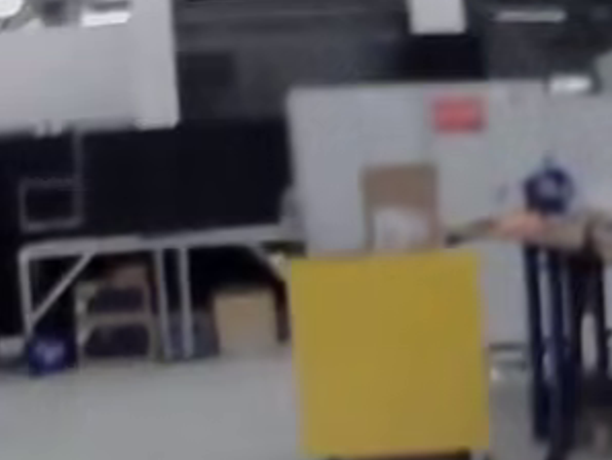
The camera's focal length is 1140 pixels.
Looking at this photo, would you say the spot at pixel (x=62, y=399) is nearer to the camera than the spot at pixel (x=452, y=25)? True or false?
true
What's the distance from my viewpoint to the spot at pixel (x=278, y=11), in m? Tell me briefly.
In camera coordinates, the spot at pixel (x=278, y=11) has a depth of 7.68 metres.
Compute the depth of the spot at pixel (x=29, y=85) in camera coordinates. Give it in m. Tell me briefly.
The depth of the spot at pixel (x=29, y=85) is 8.54 metres.
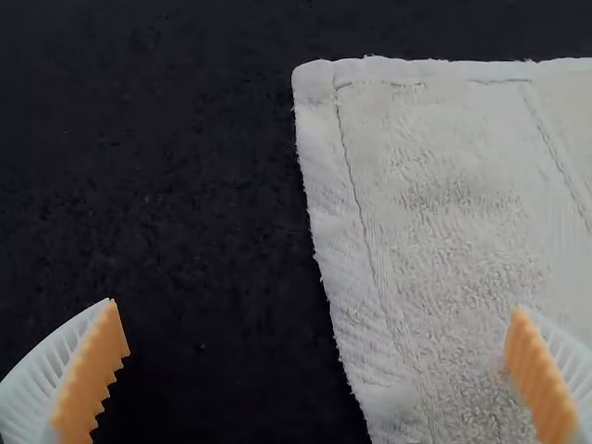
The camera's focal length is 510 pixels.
Looking at this photo, would you say the spot at pixel (x=539, y=96) is nearer to the camera than the spot at pixel (x=449, y=404)? True or false?
false
What's the distance from my viewpoint to the spot at pixel (x=323, y=218), in m? Tell me briefly.
In camera coordinates, the spot at pixel (x=323, y=218) has a depth of 0.13 metres.
Compute the depth of the spot at pixel (x=290, y=234) in camera coordinates. Give it in m. Tell me briefly.
The depth of the spot at pixel (x=290, y=234) is 0.13 metres.
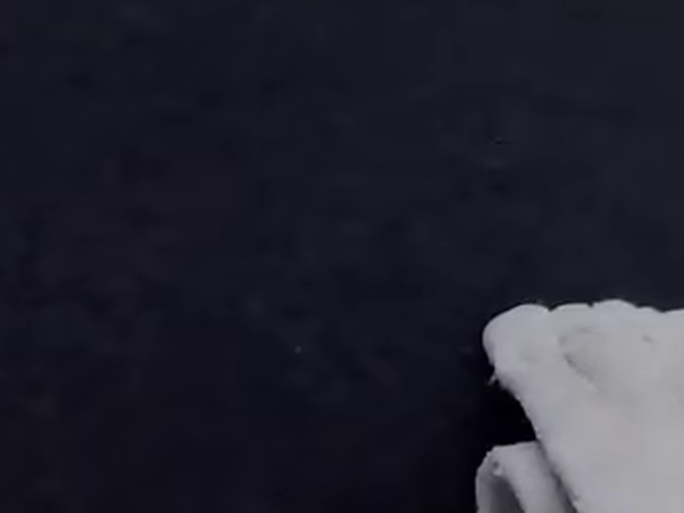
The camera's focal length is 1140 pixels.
Looking at this photo, would you say the spot at pixel (x=380, y=303) is nearer to the camera than the spot at pixel (x=514, y=79)? True or false?
true
What's the distance from my viewpoint to the spot at pixel (x=489, y=219), in m? Tell me briefly.
In camera coordinates, the spot at pixel (x=489, y=219) has a depth of 0.23 metres.
Compute the depth of the spot at pixel (x=66, y=328) in camera coordinates. Give it in m. Tell me briefly.
The depth of the spot at pixel (x=66, y=328) is 0.20 metres.
